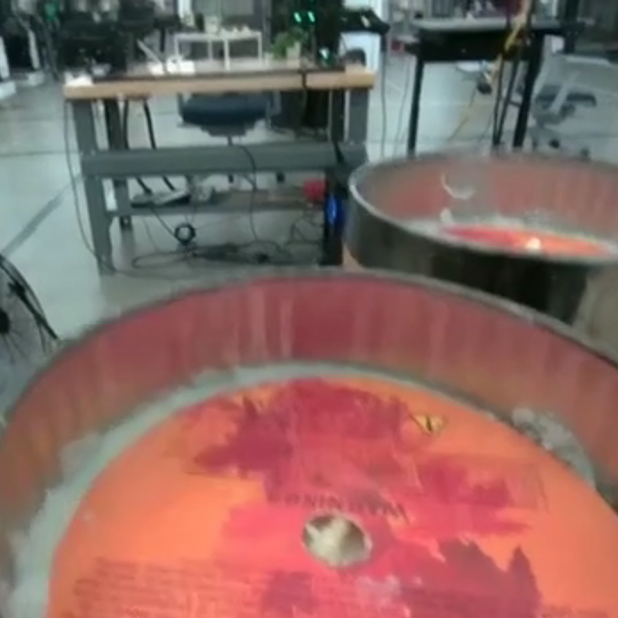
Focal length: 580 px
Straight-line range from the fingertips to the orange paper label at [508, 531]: 42mm.
